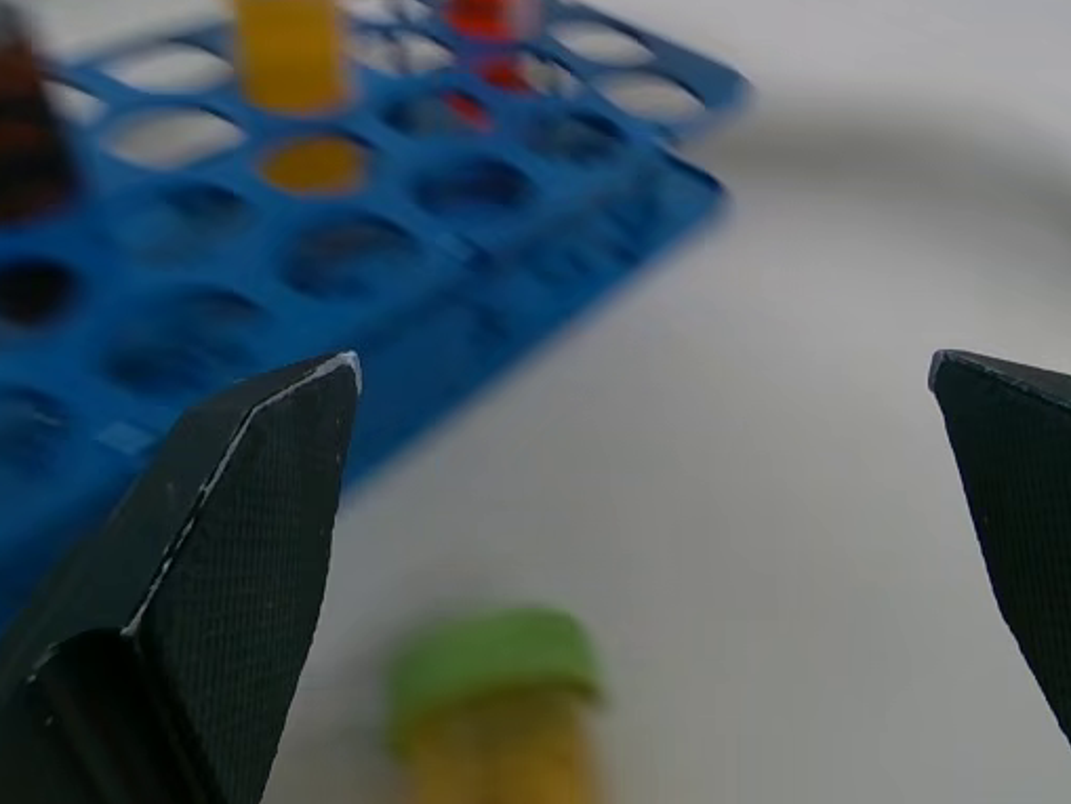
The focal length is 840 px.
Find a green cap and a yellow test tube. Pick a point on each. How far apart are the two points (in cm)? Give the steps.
Green cap: pixel (466, 661), depth ≈ 13.2 cm
Yellow test tube: pixel (493, 693), depth ≈ 13.2 cm
Offset in the image plane ≈ 0.7 cm
Depth offset = 13.2 − 13.2 = 0.0 cm
Straight-line distance = √(offset in the image plane² + depth offset²) = √(0.7² + 0.0²) = 0.7 cm
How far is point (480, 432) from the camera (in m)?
0.196
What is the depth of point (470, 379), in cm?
20.2
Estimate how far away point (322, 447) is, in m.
0.089
